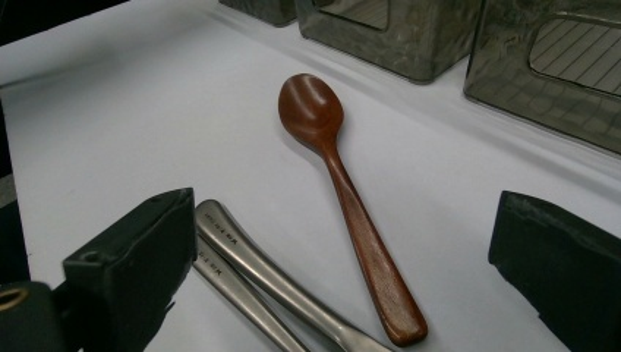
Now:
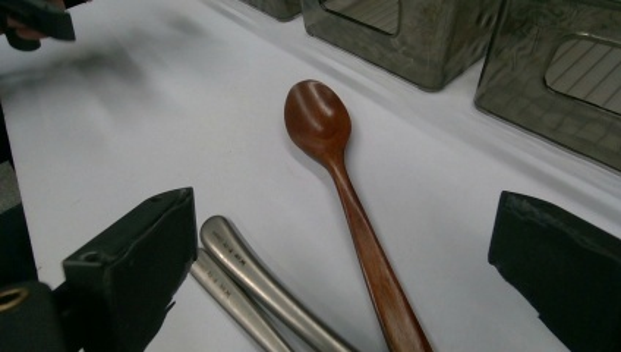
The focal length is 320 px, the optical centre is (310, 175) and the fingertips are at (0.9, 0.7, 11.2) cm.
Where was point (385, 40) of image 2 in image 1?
[377, 37]
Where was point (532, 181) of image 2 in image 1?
[522, 162]
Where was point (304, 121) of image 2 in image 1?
[298, 111]
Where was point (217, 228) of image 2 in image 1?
[210, 211]
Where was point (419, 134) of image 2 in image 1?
[411, 122]
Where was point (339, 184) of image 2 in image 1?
[331, 167]
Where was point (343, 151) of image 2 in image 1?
[335, 137]
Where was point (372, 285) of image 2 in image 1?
[364, 259]
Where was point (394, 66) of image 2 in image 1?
[386, 62]
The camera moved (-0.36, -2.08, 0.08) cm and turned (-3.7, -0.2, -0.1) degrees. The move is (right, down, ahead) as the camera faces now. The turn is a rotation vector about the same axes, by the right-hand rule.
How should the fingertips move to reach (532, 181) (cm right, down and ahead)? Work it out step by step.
Same point in image 1: (522, 162)
Lens distortion: small
With the camera's turn undone = (522, 162) rotated by (3.7, 0.2, 0.1) degrees = (525, 142)
Shift in y = 142 - 181 = -39 px
Pixels from centre = 142 - 175 = -33 px
Depth = (focal length · move down - pixels from centre · move ahead) / shift = (320 · (-2.08) - (-33) · 0.08) / (-39) = (-665.6 - (-2.64)) / (-39) = -662.96 / (-39) = 17.0 cm
Right of the camera = (x - centre x) · depth / focal length = (532 - 310) · 17.0 / 320 = 11.8 cm
Down from the camera = (y - centre y) · depth / focal length = (181 - 175) · 17.0 / 320 = 0.3 cm
From the fingertips = (right, down, depth) - fingertips = (11.8, 0.3, 17.0) - (0.9, 0.7, 11.2) = (10.9, -0.4, 5.8) cm
Would closing now pinch that exact spot? no
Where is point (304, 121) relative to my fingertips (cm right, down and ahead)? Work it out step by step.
Same point in image 1: (298, 111)
Lens distortion: small
With the camera's turn undone = (298, 111) rotated by (3.7, 0.2, 0.1) degrees = (299, 89)
Shift in y = 89 - 121 = -32 px
Pixels from centre = 89 - 175 = -86 px
Depth = (focal length · move down - pixels from centre · move ahead) / shift = (320 · (-2.08) - (-86) · 0.08) / (-32) = (-665.6 - (-6.88)) / (-32) = -658.72 / (-32) = 20.6 cm
Right of the camera = (x - centre x) · depth / focal length = (304 - 310) · 20.6 / 320 = -0.4 cm
Down from the camera = (y - centre y) · depth / focal length = (121 - 175) · 20.6 / 320 = -3.5 cm
From the fingertips = (right, down, depth) - fingertips = (-0.4, -3.5, 20.6) - (0.9, 0.7, 11.2) = (-1.3, -4.2, 9.4) cm
Would closing now pinch that exact spot? no
